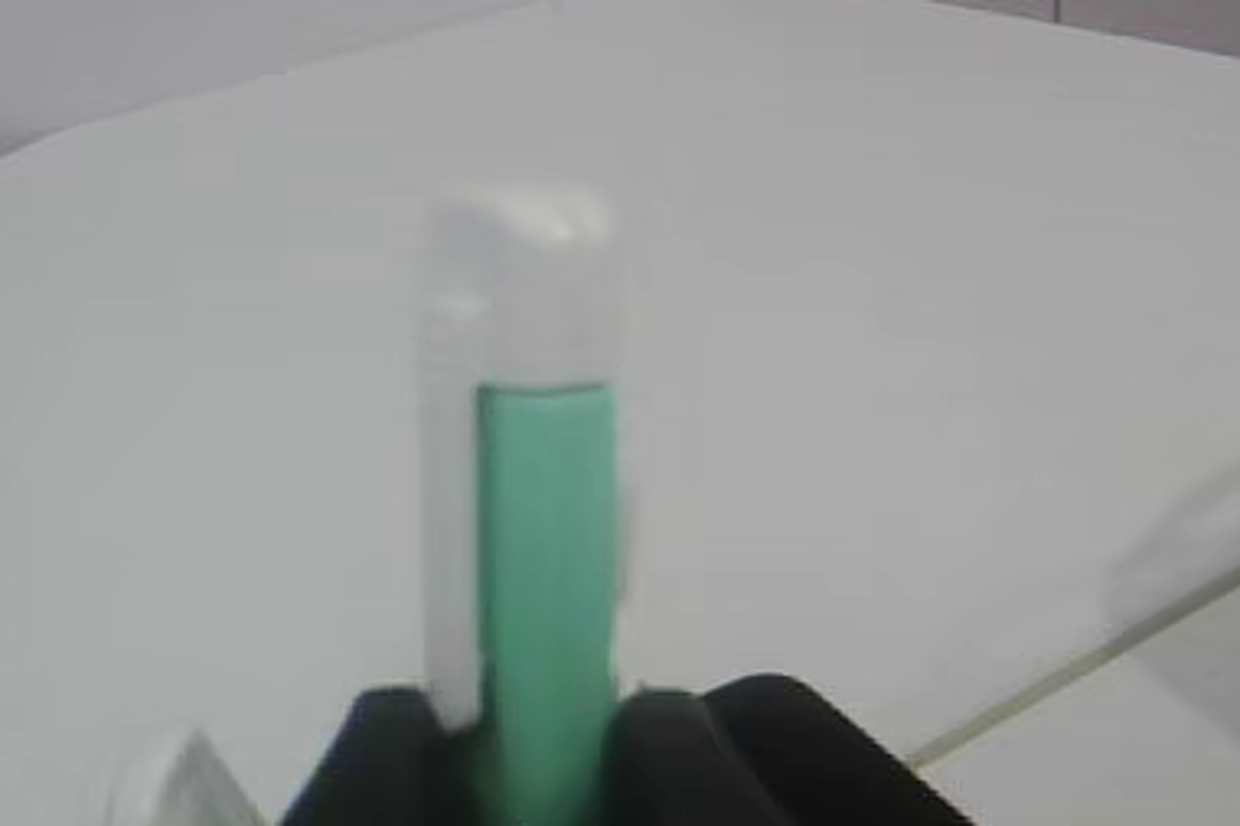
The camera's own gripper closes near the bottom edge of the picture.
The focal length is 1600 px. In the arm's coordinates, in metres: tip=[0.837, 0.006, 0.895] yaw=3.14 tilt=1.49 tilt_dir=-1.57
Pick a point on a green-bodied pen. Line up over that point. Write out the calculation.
Green-bodied pen: pixel (520, 481)
Going straight down, the gripper lands at: (529, 810)
Error right in the picture ≈ 0.002 m
Error up in the picture ≈ -0.001 m
Picture right, in the arm's axes = (cos(yaw), sin(yaw)) = (cos(3.14), sin(3.14)) = (-1.000, 0.002)
Picture up, in the arm's axes = (-sin(yaw), cos(yaw)) = (-0.002, -1.000)
Move = error right × picture right + error up × picture up = 0.002 × (-1.000, 0.002) + (-0.001) × (-0.002, -1.000) = (-0.002, 0.001) m
Target = tip + move = (0.837, 0.006) + (-0.002, 0.001) = (0.835, 0.007) m
Length of the move = √((-0.002)² + 0.001²) = 0.002 m
Lined up already (within 0.02 m)? 0.002 < 0.02, so yes
